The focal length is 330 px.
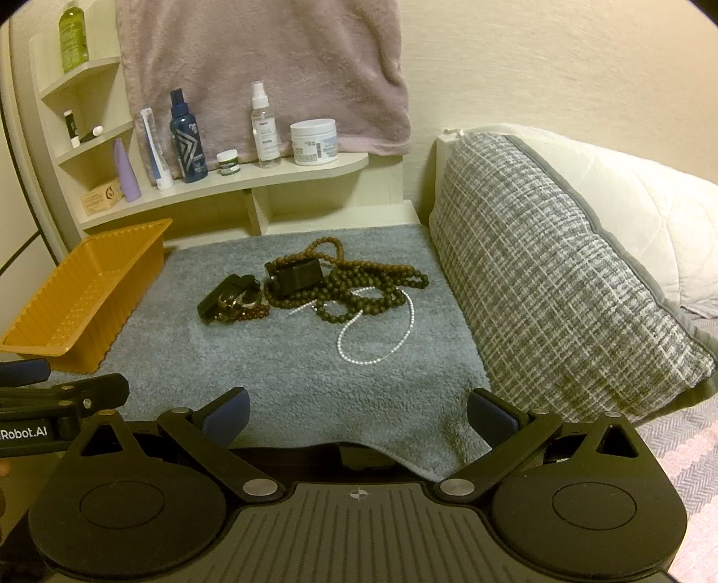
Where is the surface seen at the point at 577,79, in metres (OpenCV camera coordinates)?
(0.387, -0.405, 0.389)

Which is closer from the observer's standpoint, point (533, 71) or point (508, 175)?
point (508, 175)

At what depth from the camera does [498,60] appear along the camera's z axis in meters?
0.389

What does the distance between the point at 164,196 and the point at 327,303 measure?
30.6 centimetres

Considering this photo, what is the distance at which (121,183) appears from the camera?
41.1cm

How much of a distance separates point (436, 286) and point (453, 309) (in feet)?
0.127

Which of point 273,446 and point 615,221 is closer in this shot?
point 273,446

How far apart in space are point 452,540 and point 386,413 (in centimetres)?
21.7

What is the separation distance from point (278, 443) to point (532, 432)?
21.0 centimetres

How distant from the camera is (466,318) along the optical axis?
31.7cm

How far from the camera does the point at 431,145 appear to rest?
0.496m

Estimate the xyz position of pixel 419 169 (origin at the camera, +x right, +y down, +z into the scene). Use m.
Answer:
(0.105, -0.235, 0.524)

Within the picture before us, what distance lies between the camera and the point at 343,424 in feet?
0.821

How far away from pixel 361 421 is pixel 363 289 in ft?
0.499

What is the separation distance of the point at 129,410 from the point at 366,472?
0.231 m

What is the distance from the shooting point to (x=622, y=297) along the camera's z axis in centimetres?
18.6

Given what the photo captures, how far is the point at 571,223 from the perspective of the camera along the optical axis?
0.785 feet

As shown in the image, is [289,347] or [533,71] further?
[533,71]

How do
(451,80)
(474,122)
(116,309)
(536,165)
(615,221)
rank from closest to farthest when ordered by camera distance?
(536,165) → (116,309) → (615,221) → (451,80) → (474,122)

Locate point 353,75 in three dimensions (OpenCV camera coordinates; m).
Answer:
(-0.004, -0.319, 0.376)

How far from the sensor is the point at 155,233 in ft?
1.278

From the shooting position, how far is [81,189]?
408 mm

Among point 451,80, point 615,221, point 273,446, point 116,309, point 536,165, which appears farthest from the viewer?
point 451,80
